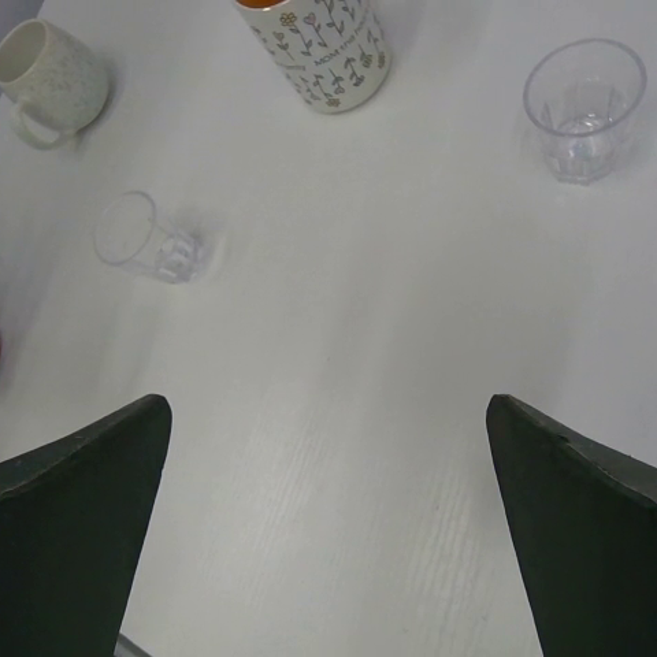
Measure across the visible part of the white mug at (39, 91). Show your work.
True size ~ 11.0 cm
Edge pixels: (12, 124), (80, 42)
Apparent size = sqrt((80 - 12)**2 + (124 - 42)**2) = 107 px
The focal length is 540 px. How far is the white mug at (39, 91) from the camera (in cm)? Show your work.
Distance from the camera = focal length * true size / apparent size = 540 * 11.0 / 107 = 55.5 cm
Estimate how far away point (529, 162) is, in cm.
37.6
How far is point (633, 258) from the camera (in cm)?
33.2
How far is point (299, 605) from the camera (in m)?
0.360
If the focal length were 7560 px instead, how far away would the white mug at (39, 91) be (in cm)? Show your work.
Distance from the camera = focal length * true size / apparent size = 7560 * 11.0 / 107 = 777.2 cm
